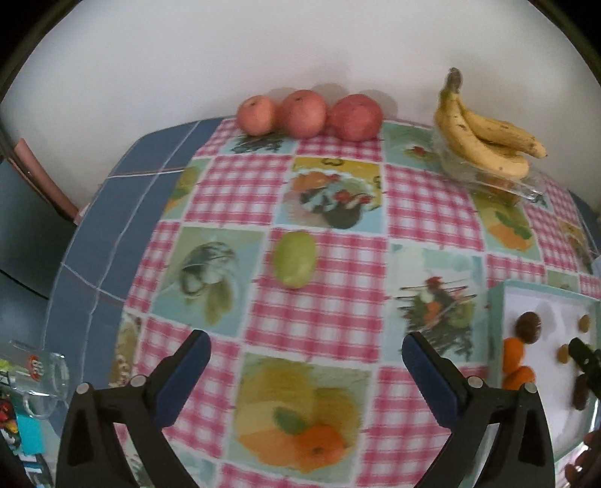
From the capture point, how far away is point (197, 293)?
0.718 ft

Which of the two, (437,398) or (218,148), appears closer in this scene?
(437,398)

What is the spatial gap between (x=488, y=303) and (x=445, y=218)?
107 mm

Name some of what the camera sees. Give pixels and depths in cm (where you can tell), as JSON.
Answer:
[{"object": "green fruit", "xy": [295, 259], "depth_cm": 18.9}, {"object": "checked tablecloth", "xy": [330, 311], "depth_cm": 20.1}, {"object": "glass dish", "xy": [487, 176]}, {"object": "glass mug", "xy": [46, 378]}]

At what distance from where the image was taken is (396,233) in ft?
0.732

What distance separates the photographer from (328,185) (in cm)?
25.6

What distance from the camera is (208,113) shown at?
37.1cm

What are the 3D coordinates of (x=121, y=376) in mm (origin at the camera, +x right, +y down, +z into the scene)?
(-212, 131, 181)

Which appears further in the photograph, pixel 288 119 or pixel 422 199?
pixel 288 119

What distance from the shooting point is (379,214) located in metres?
0.234

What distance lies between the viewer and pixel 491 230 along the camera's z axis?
0.692 ft

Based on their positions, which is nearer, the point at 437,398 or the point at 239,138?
the point at 437,398

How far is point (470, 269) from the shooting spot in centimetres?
19.9

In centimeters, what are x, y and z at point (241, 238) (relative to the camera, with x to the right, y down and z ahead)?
(-6.7, -2.7, 24.1)

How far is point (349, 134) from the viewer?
0.278m

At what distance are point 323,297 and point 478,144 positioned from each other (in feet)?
0.835

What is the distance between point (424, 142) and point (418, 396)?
34.9 cm

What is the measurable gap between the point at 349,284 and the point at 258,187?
159 millimetres
